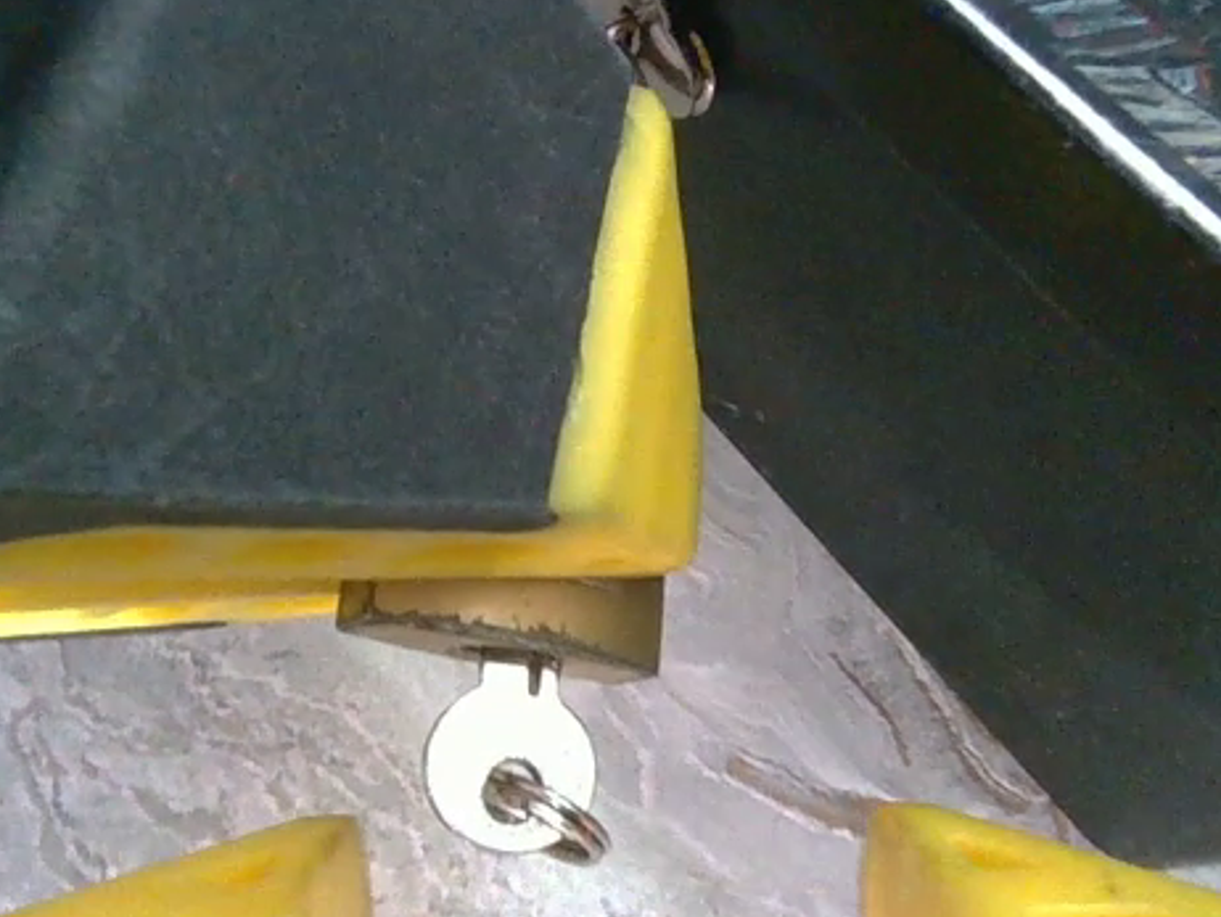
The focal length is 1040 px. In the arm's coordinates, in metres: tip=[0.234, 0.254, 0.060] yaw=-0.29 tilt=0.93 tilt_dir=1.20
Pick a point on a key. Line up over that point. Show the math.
Key: at (511, 759)
Where the gripper would land: (580, 906)
Gap right in the picture ≈ -0.010 m
Gap up in the picture ≈ 0.009 m
Picture right, in the arm's axes = (cos(yaw), sin(yaw)) = (cos(-0.29), sin(-0.29)) = (0.958, -0.286)
Picture up, in the arm's axes = (-sin(yaw), cos(yaw)) = (0.286, 0.958)
Move = gap right * picture right + gap up * picture up = -0.010 * (0.958, -0.286) + 0.009 * (0.286, 0.958) = (-0.007, 0.011) m
Goal = tip + move = (0.234, 0.254) + (-0.007, 0.011) = (0.227, 0.265) m
Distance to move = sqrt((-0.007)^2 + 0.011^2) = 0.013 m
Lined up to begin with (within 0.02 m)? 0.013 < 0.02, so yes
